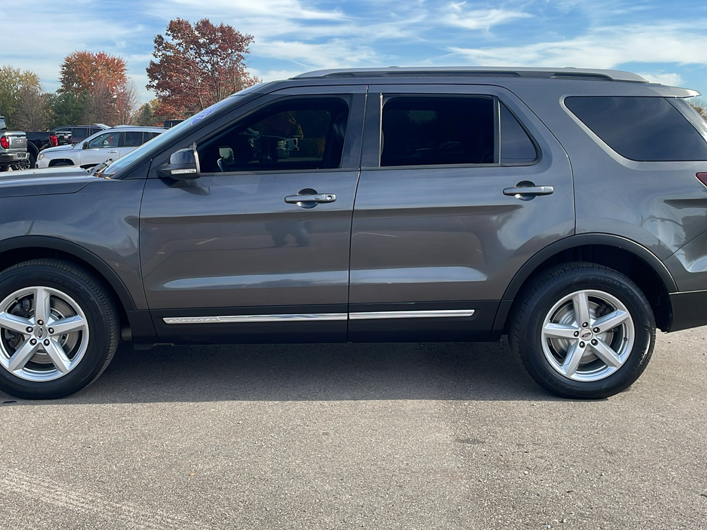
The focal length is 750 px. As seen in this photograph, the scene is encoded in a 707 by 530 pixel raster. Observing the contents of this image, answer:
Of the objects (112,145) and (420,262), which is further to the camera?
(112,145)

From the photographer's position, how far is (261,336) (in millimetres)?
4319

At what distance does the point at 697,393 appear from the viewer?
457cm

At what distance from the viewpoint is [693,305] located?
14.6 feet

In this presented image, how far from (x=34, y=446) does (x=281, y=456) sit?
1.22 metres

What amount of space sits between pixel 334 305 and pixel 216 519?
62.4 inches

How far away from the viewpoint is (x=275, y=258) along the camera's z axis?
4194 mm

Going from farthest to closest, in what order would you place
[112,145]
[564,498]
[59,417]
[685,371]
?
[112,145], [685,371], [59,417], [564,498]

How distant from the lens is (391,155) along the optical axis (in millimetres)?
4336

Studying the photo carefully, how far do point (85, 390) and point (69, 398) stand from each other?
134 mm

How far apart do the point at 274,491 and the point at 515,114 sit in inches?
99.8

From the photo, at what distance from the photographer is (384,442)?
3.74 metres

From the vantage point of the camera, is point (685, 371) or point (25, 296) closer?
point (25, 296)

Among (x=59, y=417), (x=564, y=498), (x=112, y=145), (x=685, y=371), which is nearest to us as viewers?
(x=564, y=498)

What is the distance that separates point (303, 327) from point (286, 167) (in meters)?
0.93

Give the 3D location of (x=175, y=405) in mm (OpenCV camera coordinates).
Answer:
(-1005, 796, 4211)

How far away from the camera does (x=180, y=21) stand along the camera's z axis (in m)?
44.8

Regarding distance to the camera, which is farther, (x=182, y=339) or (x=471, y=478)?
(x=182, y=339)

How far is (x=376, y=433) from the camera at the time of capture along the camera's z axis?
3860 millimetres

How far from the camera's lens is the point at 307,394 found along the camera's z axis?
14.5 feet

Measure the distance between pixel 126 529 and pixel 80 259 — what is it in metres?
1.90

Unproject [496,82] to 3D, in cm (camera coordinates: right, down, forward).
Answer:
(84, -107, 444)

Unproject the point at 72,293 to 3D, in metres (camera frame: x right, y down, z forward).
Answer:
(-1.57, 0.16, 4.15)
